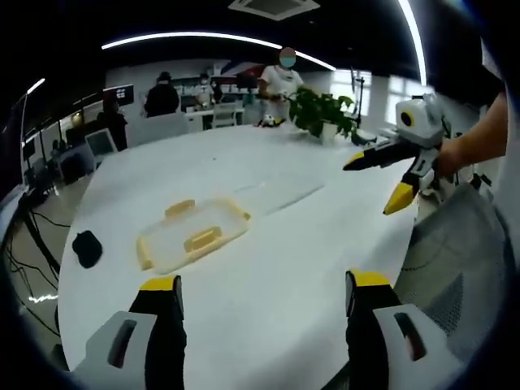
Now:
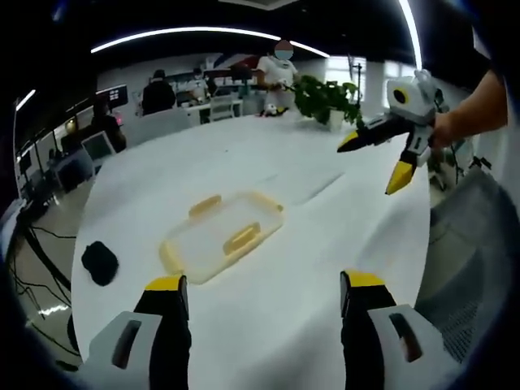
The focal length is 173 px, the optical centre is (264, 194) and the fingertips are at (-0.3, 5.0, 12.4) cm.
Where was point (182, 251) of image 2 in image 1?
[154, 246]
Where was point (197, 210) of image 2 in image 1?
[171, 212]
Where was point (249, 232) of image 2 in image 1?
[209, 235]
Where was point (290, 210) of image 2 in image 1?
[258, 218]
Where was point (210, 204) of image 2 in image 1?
[184, 207]
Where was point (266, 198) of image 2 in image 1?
[236, 206]
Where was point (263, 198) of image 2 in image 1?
[233, 206]
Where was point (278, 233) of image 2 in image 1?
[242, 238]
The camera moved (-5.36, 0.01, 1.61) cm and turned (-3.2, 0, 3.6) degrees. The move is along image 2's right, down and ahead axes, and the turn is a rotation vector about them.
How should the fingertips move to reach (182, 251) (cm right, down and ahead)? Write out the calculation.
In image 1: (154, 246)
Lens distortion: too large to triangulate
Estimated depth ~ 21.7 cm
Right of the camera ~ -11.7 cm
Down from the camera ~ 8.1 cm
From the fingertips = (right, down, depth) - fingertips = (-11.7, 8.1, 21.7) - (-0.3, 5.0, 12.4) = (-11.4, 3.1, 9.3) cm
If I closed now, would that point be between the fingertips? no
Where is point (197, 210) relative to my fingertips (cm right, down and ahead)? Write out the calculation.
In image 1: (171, 212)
Lens distortion: too large to triangulate
Estimated depth ~ 25.5 cm
Right of the camera ~ -10.5 cm
Down from the camera ~ 2.5 cm
From the fingertips = (right, down, depth) - fingertips = (-10.5, 2.5, 25.5) - (-0.3, 5.0, 12.4) = (-10.2, -2.5, 13.1) cm
If I closed now, would that point be between the fingertips? no
